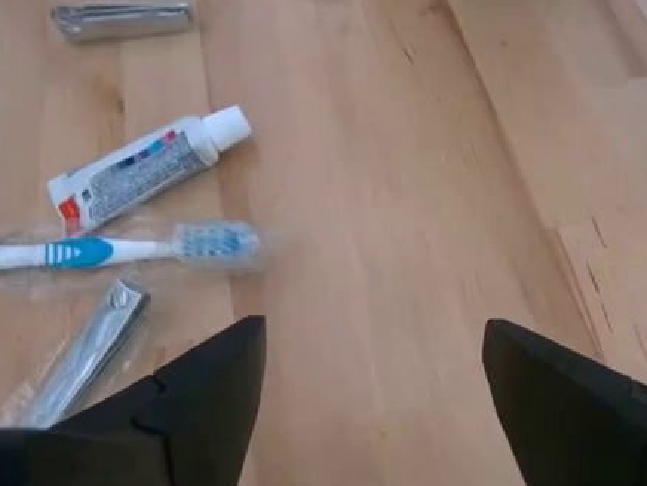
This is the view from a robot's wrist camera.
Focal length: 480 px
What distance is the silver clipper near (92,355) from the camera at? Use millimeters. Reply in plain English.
From where the picture was taken, the silver clipper near (92,355) is about 197 millimeters away.
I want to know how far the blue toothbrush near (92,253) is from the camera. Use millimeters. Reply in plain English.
The blue toothbrush near (92,253) sits 216 millimeters from the camera.
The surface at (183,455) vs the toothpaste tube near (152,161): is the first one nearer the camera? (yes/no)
Yes.
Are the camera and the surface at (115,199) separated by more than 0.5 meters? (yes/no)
No.
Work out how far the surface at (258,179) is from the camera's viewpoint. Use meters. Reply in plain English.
Measured from the camera, the surface at (258,179) is 0.233 meters away.
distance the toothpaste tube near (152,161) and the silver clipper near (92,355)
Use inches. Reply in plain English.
The real-world distance between the toothpaste tube near (152,161) and the silver clipper near (92,355) is approximately 3.5 inches.
